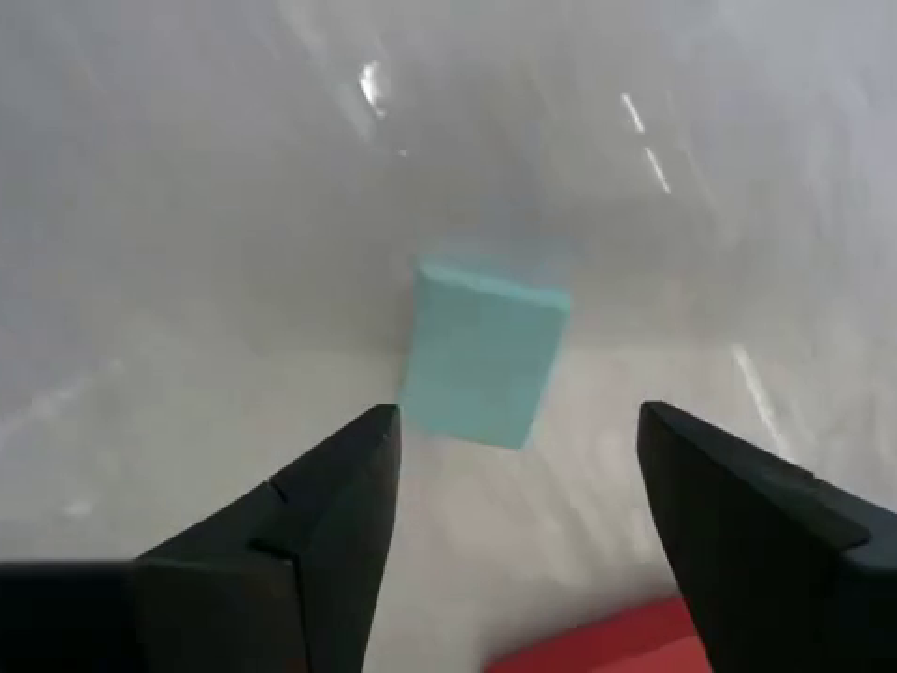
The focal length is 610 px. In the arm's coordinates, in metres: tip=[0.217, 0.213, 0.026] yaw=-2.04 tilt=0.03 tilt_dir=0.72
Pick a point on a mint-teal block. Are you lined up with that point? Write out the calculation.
Mint-teal block: pixel (481, 352)
Where the gripper would land: (527, 374)
Error right in the picture ~ -0.011 m
Error up in the picture ~ 0.006 m
Picture right, in the arm's axes = (cos(yaw), sin(yaw)) = (cos(-2.04), sin(-2.04)) = (-0.452, -0.892)
Picture up, in the arm's axes = (-sin(yaw), cos(yaw)) = (0.892, -0.452)
Move = error right * picture right + error up * picture up = -0.011 * (-0.452, -0.892) + 0.006 * (0.892, -0.452) = (0.010, 0.007) m
Target = tip + move = (0.217, 0.213) + (0.010, 0.007) = (0.227, 0.220) m
Length of the move = sqrt(0.010**2 + 0.007**2) = 0.012 m
Lined up (within 0.02 m)? 0.012 < 0.02, so yes
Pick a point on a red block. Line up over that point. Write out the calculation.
Red block: pixel (612, 645)
Where the gripper would land: (527, 374)
Error right in the picture ~ 0.022 m
Error up in the picture ~ -0.071 m
Picture right, in the arm's axes = (cos(yaw), sin(yaw)) = (cos(-2.04), sin(-2.04)) = (-0.452, -0.892)
Picture up, in the arm's axes = (-sin(yaw), cos(yaw)) = (0.892, -0.452)
Move = error right * picture right + error up * picture up = 0.022 * (-0.452, -0.892) + (-0.071) * (0.892, -0.452) = (-0.073, 0.012) m
Target = tip + move = (0.217, 0.213) + (-0.073, 0.012) = (0.144, 0.225) m
Length of the move = sqrt((-0.073)**2 + 0.012**2) = 0.074 m
Lined up before the move (within 0.02 m)? 0.074 >= 0.02, so no
